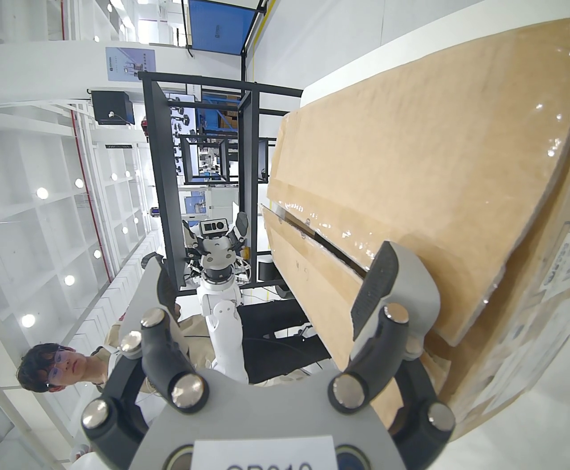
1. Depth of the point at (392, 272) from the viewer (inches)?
3.2
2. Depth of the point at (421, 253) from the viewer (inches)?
3.8
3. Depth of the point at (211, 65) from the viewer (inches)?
111.8
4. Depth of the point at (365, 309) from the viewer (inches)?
3.3
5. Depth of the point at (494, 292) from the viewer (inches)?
3.2
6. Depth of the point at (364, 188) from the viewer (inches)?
5.4
